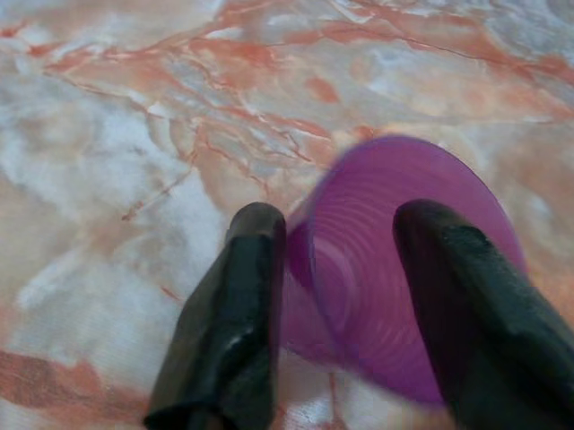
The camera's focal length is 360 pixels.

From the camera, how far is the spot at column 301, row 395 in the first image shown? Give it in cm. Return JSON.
{"answer_cm": 15.8}
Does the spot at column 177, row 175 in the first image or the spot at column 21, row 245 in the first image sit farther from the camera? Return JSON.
{"answer": "spot at column 177, row 175 in the first image"}
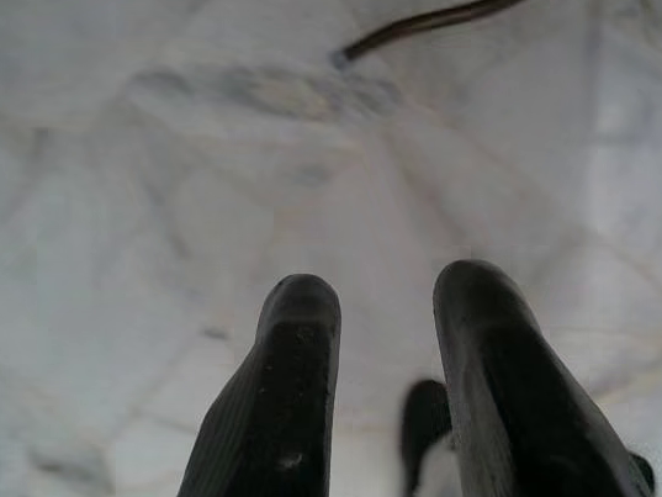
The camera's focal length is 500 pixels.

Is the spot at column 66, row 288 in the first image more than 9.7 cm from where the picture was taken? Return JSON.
{"answer": true}
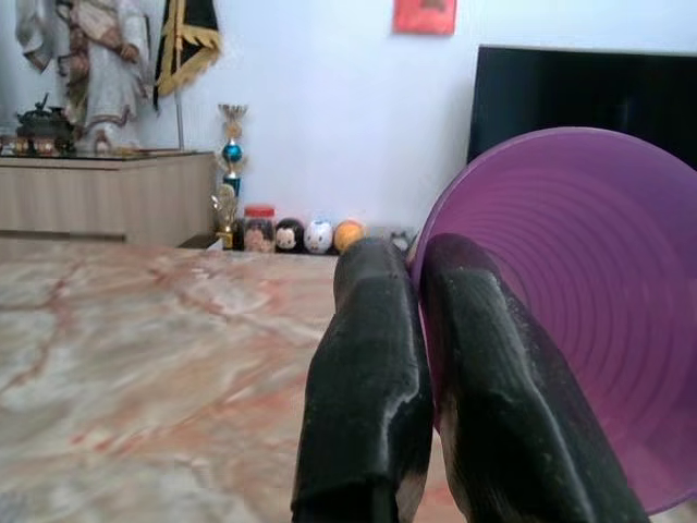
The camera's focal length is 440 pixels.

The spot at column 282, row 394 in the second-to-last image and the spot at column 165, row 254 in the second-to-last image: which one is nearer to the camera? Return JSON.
{"answer": "spot at column 282, row 394 in the second-to-last image"}
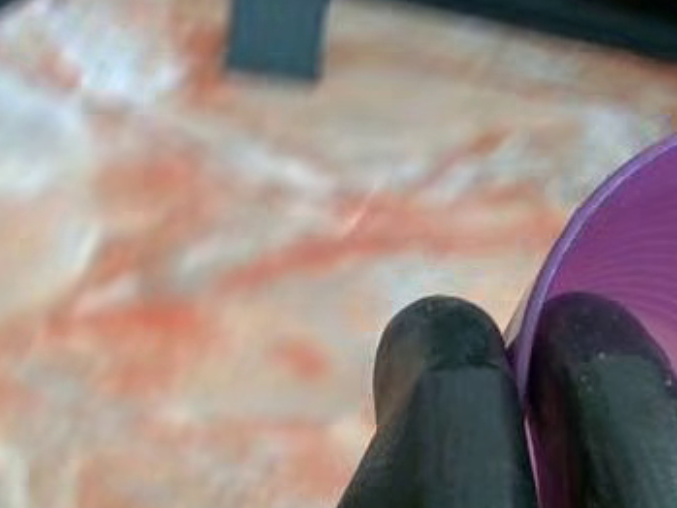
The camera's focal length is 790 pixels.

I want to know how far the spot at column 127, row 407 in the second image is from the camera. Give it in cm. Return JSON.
{"answer_cm": 65.6}
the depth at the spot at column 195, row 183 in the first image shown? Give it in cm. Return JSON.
{"answer_cm": 20.0}
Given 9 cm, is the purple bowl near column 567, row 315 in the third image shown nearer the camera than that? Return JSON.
{"answer": false}
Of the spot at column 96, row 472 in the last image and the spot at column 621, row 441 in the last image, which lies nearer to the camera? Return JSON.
{"answer": "spot at column 621, row 441 in the last image"}
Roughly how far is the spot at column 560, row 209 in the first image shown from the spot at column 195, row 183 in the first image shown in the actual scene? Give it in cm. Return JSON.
{"answer_cm": 25.5}
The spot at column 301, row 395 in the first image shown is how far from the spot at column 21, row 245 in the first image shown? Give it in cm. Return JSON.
{"answer_cm": 14.3}
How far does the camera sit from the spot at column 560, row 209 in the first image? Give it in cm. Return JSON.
{"answer_cm": 25.8}
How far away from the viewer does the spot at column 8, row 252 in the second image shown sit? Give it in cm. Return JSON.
{"answer_cm": 76.8}
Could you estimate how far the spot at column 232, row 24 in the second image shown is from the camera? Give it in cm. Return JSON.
{"answer_cm": 81.0}
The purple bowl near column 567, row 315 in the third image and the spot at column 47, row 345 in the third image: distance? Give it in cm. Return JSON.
{"answer_cm": 55.4}
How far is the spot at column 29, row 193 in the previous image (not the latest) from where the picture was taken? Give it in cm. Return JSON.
{"answer_cm": 101.6}
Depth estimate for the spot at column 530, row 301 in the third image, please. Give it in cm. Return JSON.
{"answer_cm": 13.8}
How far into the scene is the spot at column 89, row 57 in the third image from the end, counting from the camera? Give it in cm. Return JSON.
{"answer_cm": 83.8}
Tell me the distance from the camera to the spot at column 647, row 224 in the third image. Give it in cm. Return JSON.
{"answer_cm": 10.9}
